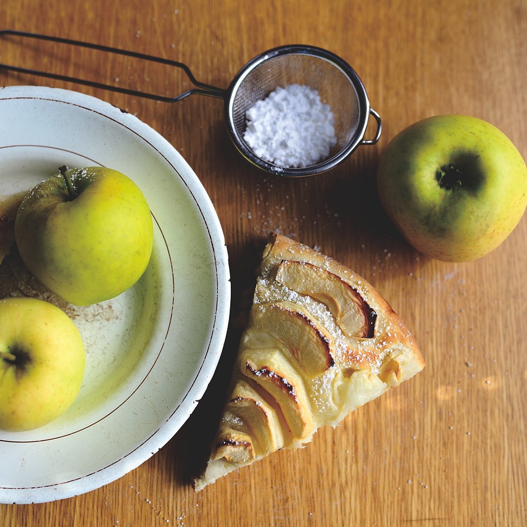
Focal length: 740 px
Question: What does the caramelized apple slice at (281, 390) measure lengthwise in meters? Tell me briefly.
Answer: 0.048 meters or so.

Question: Is the width of the yellow-green apple at (453, 186) above 0.17 meters? Answer yes or no.
Answer: no

Question: How far does the apple tart slice at (306, 357) extend at its longest in meters? Answer in a sentence.
Answer: It's 0.129 meters long.

Question: What's the caramelized apple slice at (281, 390)'s width in meters? Tell me briefly.
Answer: Roughly 0.017 meters.

Question: What distance is the yellow-green apple at (453, 186) from the camera at in meters? Tell me briefly.
Answer: Roughly 0.355 meters from the viewpoint.

